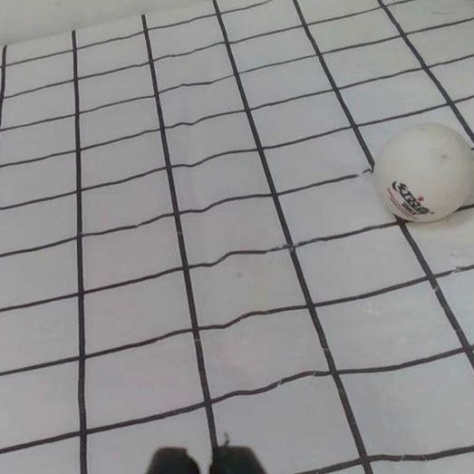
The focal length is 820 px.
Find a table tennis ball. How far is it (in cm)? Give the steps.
Position in the image: (424, 165)
Opposite edges: (401, 132), (450, 213)
Size in the image = √((450 − 401)² + (213 − 132)²) = 95 px
Actual size ≈ 3.8 cm
Depth = focal length × actual size / size in the image = 820 × 3.8 / 95 = 32.8 cm
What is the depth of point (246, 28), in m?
0.502
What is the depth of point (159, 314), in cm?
33.2
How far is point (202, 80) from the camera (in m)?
0.465
